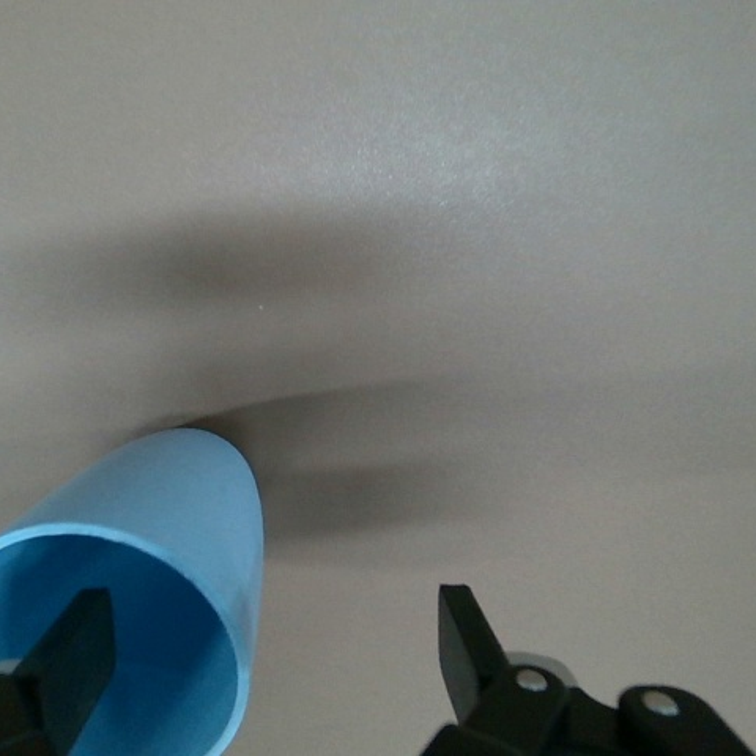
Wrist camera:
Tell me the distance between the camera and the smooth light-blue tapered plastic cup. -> 14.5 cm
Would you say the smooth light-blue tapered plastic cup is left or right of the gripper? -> left
